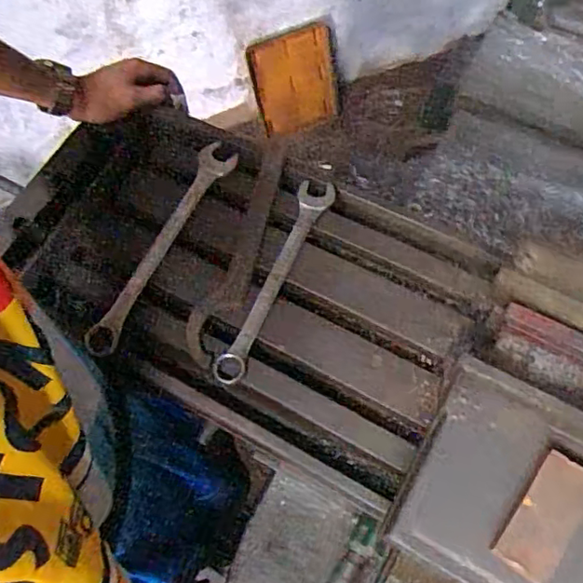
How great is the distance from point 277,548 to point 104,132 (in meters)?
0.483

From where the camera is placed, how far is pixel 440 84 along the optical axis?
30.60 inches

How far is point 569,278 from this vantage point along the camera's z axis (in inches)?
16.88

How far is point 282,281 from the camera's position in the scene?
0.565 metres

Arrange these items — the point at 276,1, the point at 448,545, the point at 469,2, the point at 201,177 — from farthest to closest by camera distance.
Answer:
the point at 469,2 > the point at 276,1 > the point at 201,177 > the point at 448,545

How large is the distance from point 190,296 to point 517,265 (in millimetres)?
290

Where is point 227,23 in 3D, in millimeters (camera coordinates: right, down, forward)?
(-155, -649, 1438)

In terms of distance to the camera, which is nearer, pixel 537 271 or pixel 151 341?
pixel 537 271

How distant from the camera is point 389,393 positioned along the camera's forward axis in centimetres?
51.4

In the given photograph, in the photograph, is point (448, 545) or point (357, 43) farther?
point (357, 43)

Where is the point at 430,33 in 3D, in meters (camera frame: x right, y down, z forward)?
(0.384, -0.713, 1.636)

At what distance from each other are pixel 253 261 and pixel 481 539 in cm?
31.9

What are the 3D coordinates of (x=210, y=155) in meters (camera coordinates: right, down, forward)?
(-0.083, -0.141, 0.614)

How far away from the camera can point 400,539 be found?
37.3 cm

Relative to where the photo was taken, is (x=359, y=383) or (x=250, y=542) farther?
(x=250, y=542)

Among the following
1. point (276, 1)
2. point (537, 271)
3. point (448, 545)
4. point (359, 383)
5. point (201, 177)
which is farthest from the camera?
point (276, 1)

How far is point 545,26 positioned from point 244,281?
454mm

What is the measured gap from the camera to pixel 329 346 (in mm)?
538

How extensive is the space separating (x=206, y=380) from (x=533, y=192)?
1.651ft

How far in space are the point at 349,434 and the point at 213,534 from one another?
21.9cm

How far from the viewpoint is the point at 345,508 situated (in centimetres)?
61.8

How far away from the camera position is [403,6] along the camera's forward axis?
1.544 m

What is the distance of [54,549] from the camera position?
0.336 m
